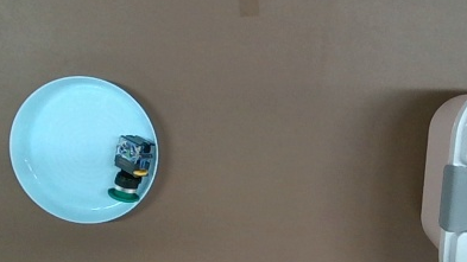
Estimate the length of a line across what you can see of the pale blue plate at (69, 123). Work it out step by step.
Actual size ≈ 18.3 cm
Edge pixels: (33, 200), (134, 100)
Size in the image = √((134 − 33)² + (200 − 100)²) = 142 px
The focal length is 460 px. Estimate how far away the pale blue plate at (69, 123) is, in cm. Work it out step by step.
Distance = focal length × actual size ÷ size in the image = 460 × 18.3 ÷ 142 = 59.3 cm
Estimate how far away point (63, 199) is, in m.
0.594
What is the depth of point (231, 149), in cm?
58.2
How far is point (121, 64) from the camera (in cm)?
56.4
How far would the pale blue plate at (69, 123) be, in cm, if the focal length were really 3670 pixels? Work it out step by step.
Distance = focal length × actual size ÷ size in the image = 3670 × 18.3 ÷ 142 = 473.0 cm
